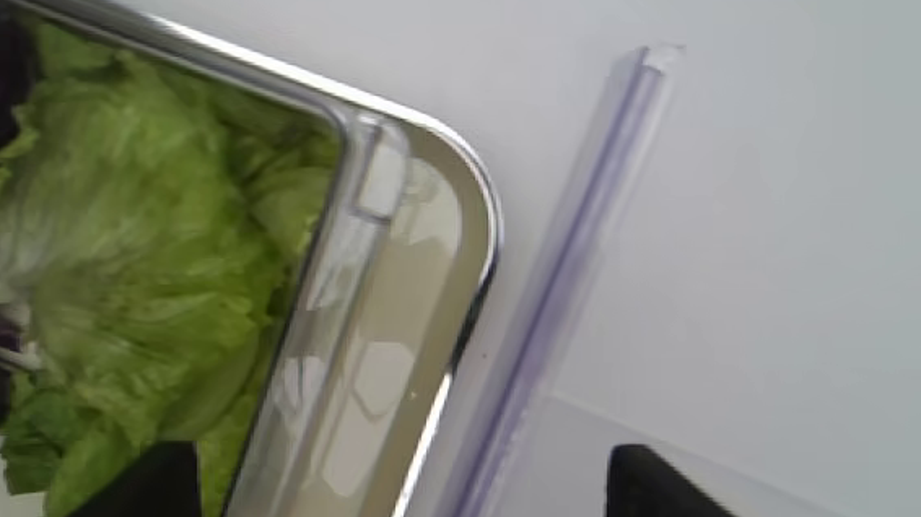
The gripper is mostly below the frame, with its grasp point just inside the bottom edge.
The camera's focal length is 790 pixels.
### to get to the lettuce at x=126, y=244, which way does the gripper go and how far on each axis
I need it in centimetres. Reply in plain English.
About 6.8 cm to the left, 1.2 cm up and 8.8 cm forward.

